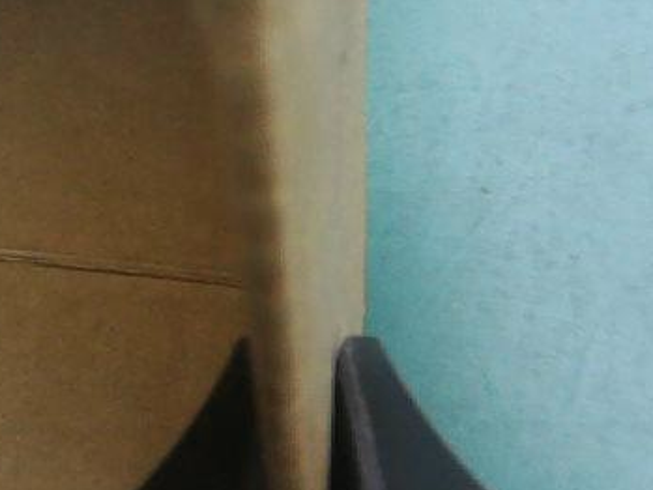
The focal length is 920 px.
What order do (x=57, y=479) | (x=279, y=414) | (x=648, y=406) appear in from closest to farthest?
(x=279, y=414), (x=57, y=479), (x=648, y=406)

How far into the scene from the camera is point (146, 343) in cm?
20.4

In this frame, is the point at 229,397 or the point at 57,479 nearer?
the point at 229,397

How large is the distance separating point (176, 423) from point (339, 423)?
0.361 feet

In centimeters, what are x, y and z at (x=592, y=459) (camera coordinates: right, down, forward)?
(6.9, 5.5, 25.0)

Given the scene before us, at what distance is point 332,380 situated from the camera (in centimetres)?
10.5

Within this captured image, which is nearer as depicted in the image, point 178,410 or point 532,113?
point 178,410

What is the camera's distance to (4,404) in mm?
204

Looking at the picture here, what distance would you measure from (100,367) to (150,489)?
0.405 ft

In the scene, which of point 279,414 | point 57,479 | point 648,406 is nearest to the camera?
point 279,414

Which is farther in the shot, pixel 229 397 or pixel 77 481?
pixel 77 481

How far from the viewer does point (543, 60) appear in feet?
0.90

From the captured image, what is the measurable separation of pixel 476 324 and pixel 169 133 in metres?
0.11

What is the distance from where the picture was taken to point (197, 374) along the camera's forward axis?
20.4 cm

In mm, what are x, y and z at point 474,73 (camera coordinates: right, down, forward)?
(44, -52, 276)

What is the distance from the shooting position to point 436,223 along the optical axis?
0.27 m

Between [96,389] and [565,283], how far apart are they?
13.1 centimetres

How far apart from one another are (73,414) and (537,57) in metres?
0.17

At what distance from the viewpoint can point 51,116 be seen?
0.19 m

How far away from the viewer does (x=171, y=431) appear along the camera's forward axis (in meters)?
0.20

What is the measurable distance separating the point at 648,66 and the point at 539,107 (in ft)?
0.11

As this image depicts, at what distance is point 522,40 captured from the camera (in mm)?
276

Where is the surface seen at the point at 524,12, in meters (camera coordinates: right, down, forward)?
(0.060, -0.071, 0.279)
